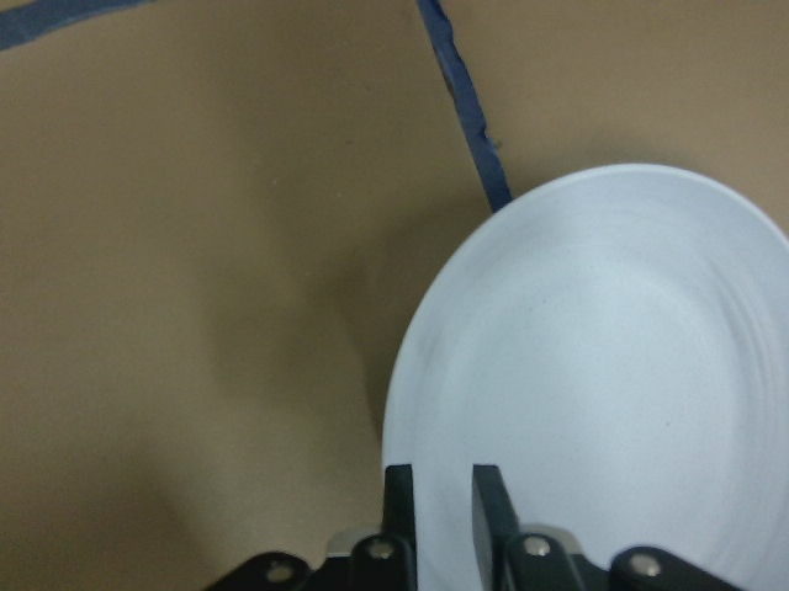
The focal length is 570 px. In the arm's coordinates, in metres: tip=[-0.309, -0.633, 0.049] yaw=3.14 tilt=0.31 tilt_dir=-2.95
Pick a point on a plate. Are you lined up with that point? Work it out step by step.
Plate: pixel (596, 350)
Going straight down, the gripper lands at: (397, 455)
Gap right in the picture: about 0.088 m
Gap up in the picture: about 0.030 m
Picture right, in the arm's axes = (cos(yaw), sin(yaw)) = (cos(3.14), sin(3.14)) = (-1.000, 0.002)
Picture up, in the arm's axes = (-sin(yaw), cos(yaw)) = (-0.002, -1.000)
Move = gap right * picture right + gap up * picture up = 0.088 * (-1.000, 0.002) + 0.030 * (-0.002, -1.000) = (-0.088, -0.030) m
New position = tip + move = (-0.309, -0.633) + (-0.088, -0.030) = (-0.397, -0.663) m
Distance to move = sqrt((-0.088)^2 + (-0.030)^2) = 0.093 m
Lined up (within 0.02 m)? 0.093 >= 0.02, so no
